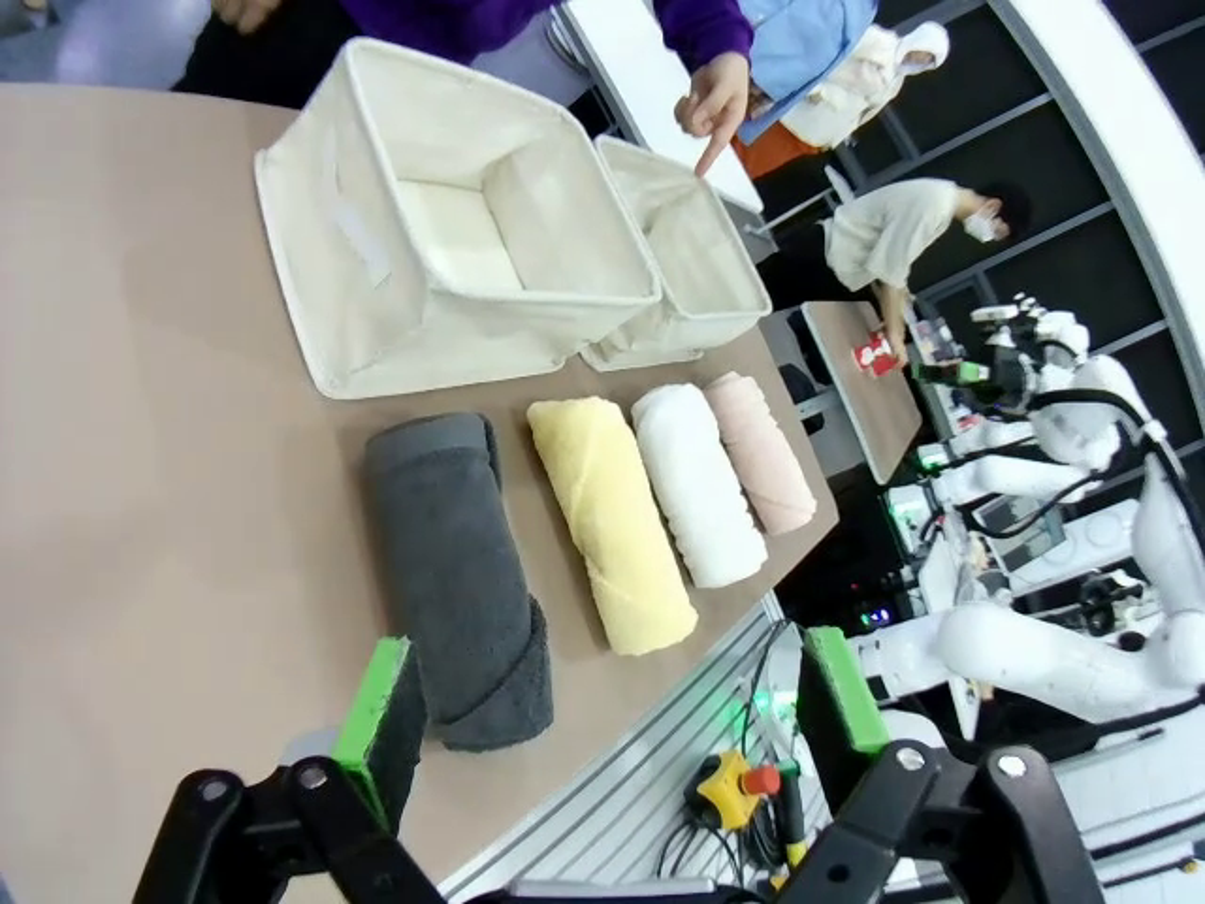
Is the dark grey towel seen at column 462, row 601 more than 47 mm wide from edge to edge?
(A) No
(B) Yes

(B) Yes

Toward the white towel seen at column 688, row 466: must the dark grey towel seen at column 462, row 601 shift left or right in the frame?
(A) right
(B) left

(A) right

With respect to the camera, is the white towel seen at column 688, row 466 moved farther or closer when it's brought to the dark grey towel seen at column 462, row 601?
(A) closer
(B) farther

(A) closer

